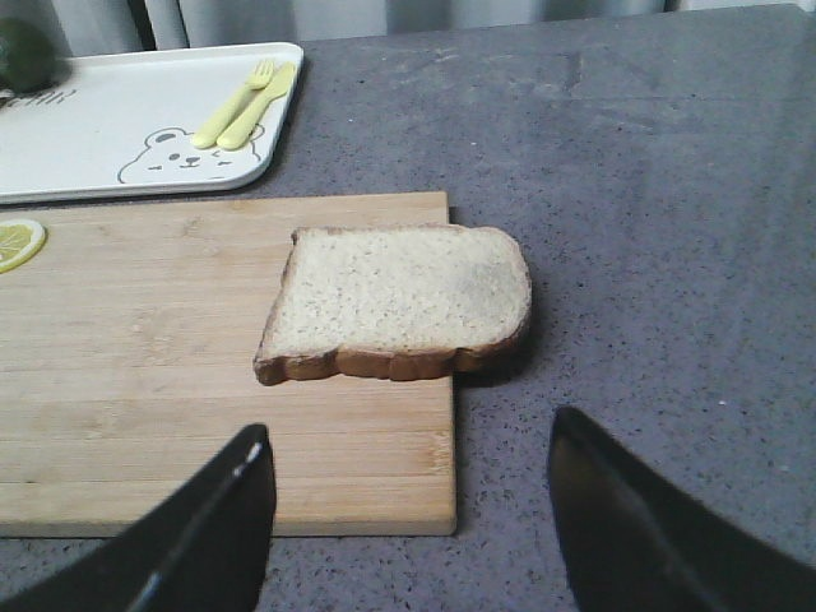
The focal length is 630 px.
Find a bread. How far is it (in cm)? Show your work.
Location: (398, 302)
Opposite edges: (272, 306), (530, 299)
Size in the image = √((530 − 272)² + (306 − 299)²) = 258 px
True size ≈ 13.5 cm
Depth = focal length × true size / size in the image = 630 × 13.5 / 258 = 33.0 cm
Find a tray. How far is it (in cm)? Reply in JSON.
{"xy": [106, 134], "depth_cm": 55.9}
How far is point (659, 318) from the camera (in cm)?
35.0
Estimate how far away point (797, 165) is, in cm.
44.7
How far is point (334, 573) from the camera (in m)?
0.260
